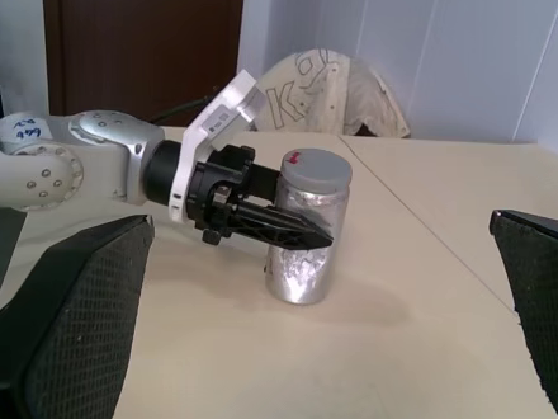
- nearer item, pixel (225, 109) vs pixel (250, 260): pixel (225, 109)
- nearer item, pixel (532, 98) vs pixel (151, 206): pixel (151, 206)
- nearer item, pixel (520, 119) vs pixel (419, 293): pixel (419, 293)
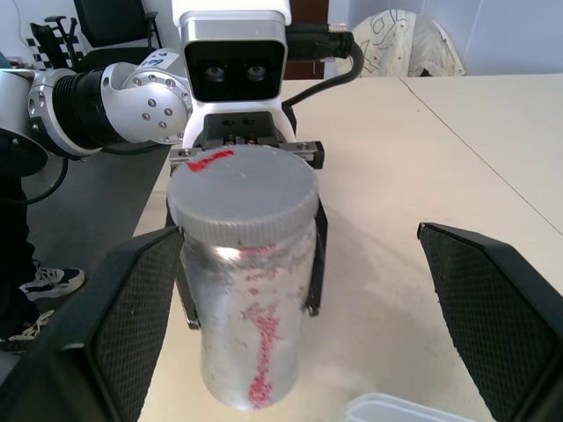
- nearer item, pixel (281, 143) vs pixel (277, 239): pixel (277, 239)
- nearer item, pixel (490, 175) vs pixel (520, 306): pixel (520, 306)
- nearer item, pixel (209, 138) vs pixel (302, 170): pixel (302, 170)
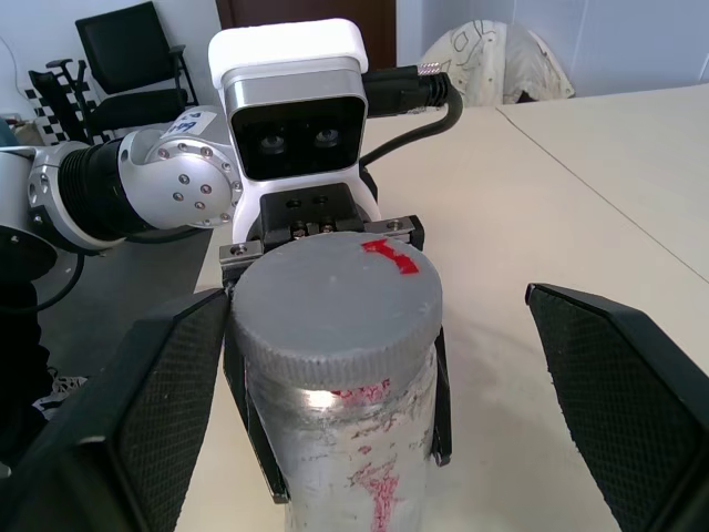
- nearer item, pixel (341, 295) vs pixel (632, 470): pixel (632, 470)
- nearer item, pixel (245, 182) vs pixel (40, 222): pixel (245, 182)
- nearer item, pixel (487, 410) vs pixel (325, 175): pixel (325, 175)
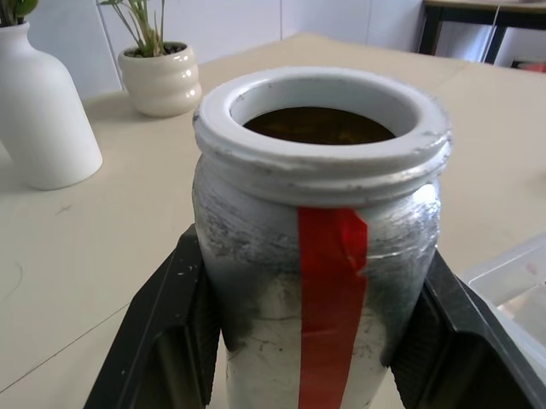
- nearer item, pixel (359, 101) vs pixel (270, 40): pixel (359, 101)
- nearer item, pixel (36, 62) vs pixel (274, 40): pixel (36, 62)
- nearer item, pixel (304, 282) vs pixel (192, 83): pixel (304, 282)
